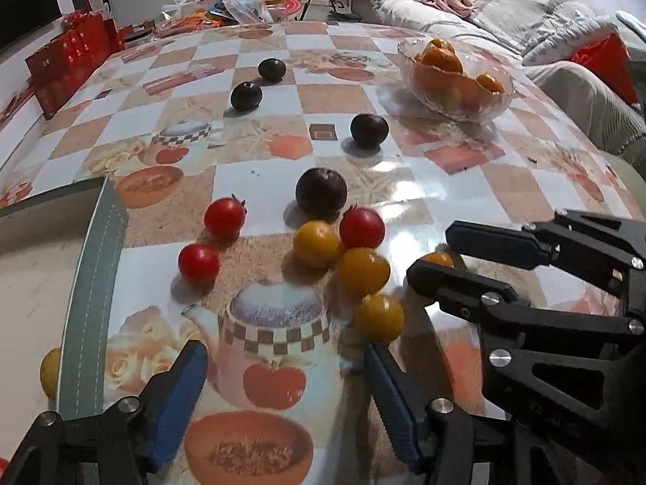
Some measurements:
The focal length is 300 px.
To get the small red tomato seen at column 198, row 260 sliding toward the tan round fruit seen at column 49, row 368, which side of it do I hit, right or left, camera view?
Right
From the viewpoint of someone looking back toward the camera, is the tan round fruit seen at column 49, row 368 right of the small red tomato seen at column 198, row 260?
Yes
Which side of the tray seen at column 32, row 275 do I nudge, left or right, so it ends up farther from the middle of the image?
Right
